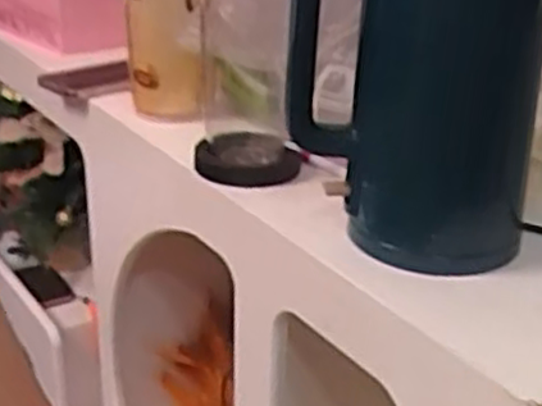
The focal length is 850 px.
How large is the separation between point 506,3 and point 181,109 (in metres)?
0.44

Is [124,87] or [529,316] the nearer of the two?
[529,316]

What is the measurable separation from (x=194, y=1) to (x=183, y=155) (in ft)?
0.49

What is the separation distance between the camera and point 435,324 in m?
0.56

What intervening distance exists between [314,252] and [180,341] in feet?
1.84

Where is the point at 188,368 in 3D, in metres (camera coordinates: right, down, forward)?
(-0.109, 0.224, 1.179)

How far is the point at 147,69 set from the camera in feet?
2.99

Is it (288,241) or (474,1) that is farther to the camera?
(288,241)

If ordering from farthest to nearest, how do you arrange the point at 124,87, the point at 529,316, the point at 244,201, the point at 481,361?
the point at 124,87
the point at 244,201
the point at 529,316
the point at 481,361

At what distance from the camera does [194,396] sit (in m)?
1.18

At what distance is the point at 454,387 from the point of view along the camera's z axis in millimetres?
535

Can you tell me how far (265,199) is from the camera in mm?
755

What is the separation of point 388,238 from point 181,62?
1.223ft

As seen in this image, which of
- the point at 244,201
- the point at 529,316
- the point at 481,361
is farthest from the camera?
the point at 244,201

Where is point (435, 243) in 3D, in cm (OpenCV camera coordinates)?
(12.1, 3.0, 61.6)

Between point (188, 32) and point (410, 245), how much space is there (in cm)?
37.2

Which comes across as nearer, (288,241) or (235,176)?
(288,241)

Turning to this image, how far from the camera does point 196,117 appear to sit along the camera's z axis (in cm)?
90.3

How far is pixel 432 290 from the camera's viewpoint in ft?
2.01

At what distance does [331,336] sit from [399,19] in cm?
25.0

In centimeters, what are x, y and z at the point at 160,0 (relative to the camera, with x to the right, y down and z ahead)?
(-10.8, -20.2, 87.1)

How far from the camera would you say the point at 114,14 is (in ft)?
3.70

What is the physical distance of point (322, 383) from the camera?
905mm
